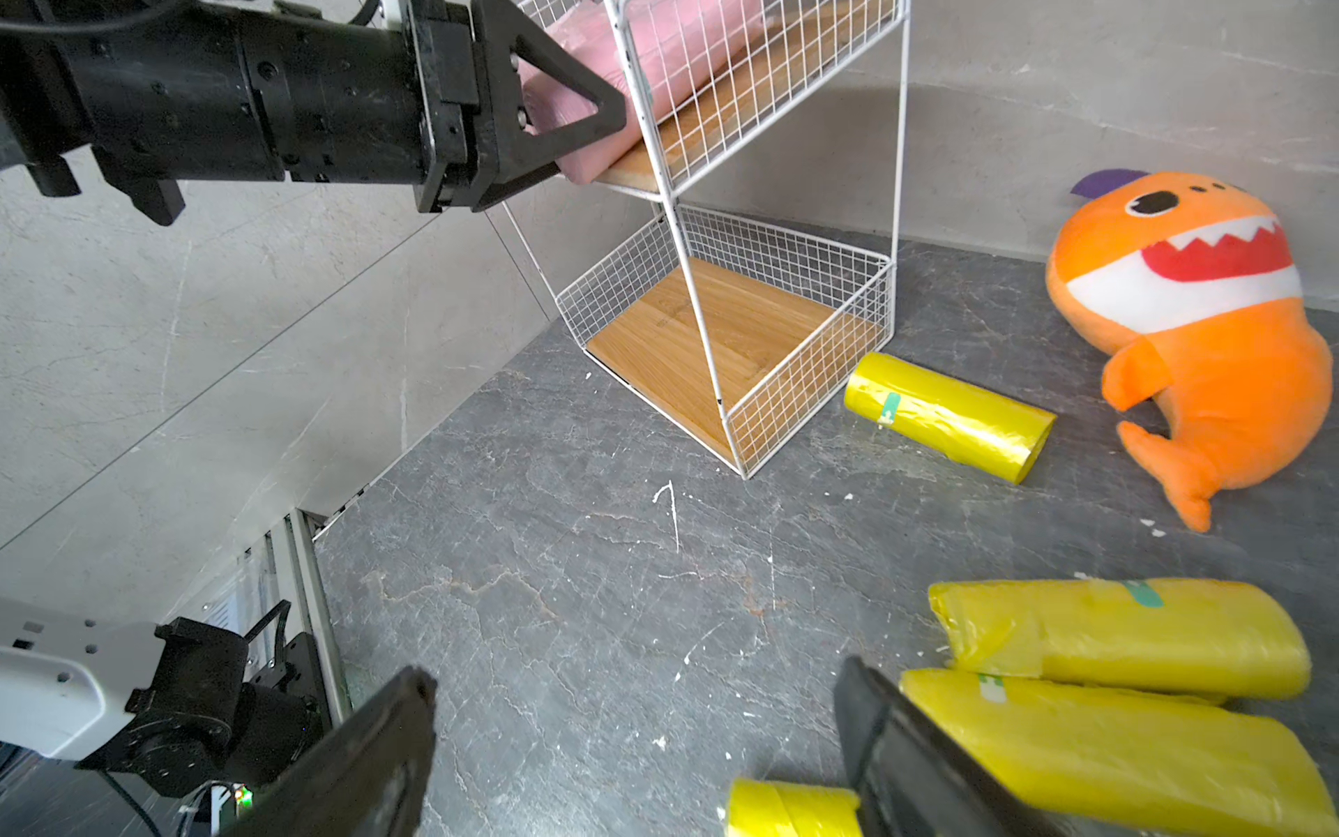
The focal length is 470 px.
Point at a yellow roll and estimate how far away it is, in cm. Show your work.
Pixel: (987, 431)
Edge pixels: (934, 447), (959, 381)
Apparent size = √((959 - 934)² + (447 - 381)²) = 71 px
Physical size ≈ 4.9 cm
Distance from the camera = focal length × physical size / apparent size = 470 × 4.9 / 71 = 32.4 cm
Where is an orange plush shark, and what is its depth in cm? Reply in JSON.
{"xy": [1174, 283], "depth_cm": 29.3}
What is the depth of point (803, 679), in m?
0.307
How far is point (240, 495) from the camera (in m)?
0.592
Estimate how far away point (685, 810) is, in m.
0.288
